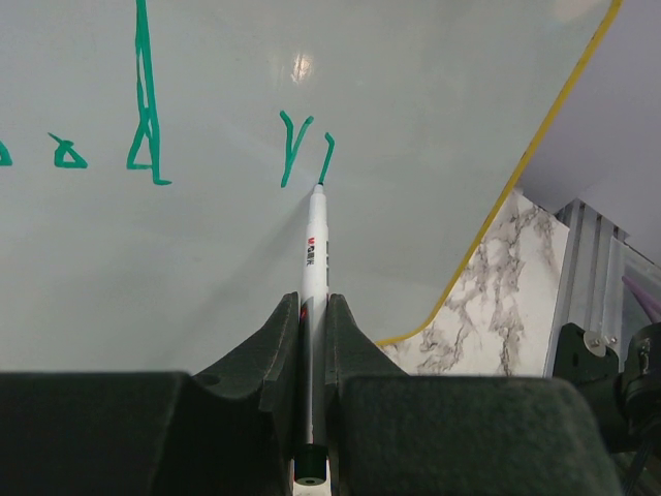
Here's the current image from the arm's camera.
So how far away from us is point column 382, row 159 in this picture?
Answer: 202 mm.
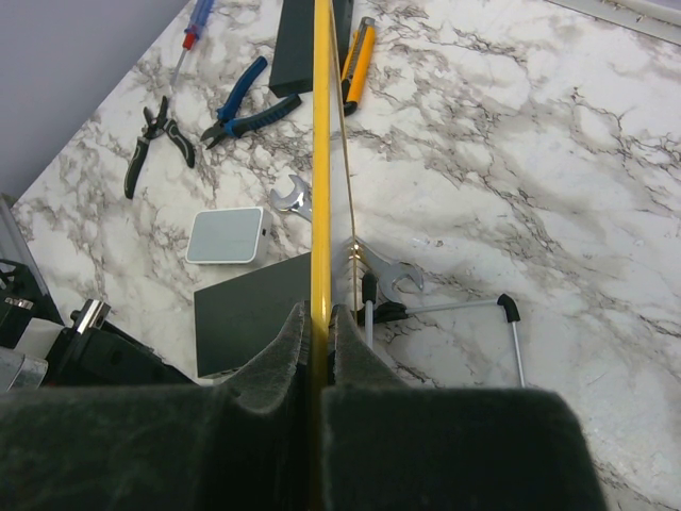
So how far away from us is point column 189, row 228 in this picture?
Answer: 555 mm.
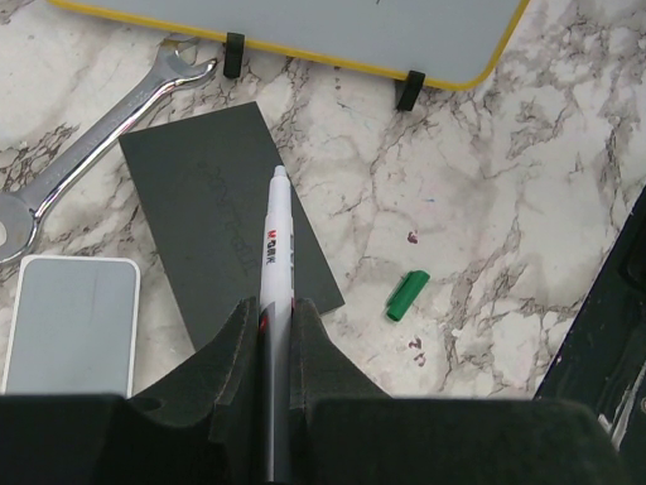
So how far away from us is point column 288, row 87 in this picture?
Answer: 395 mm.
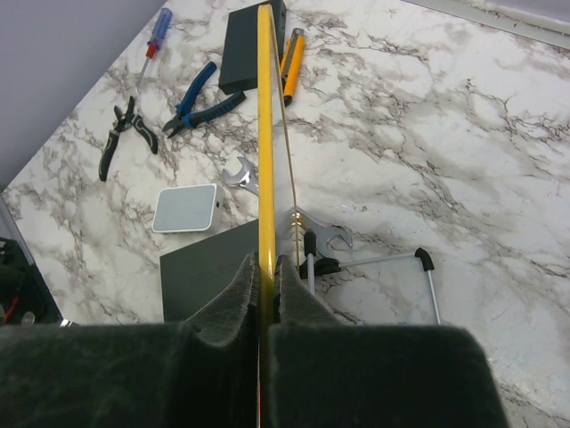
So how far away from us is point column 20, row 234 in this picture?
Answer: 661 mm.
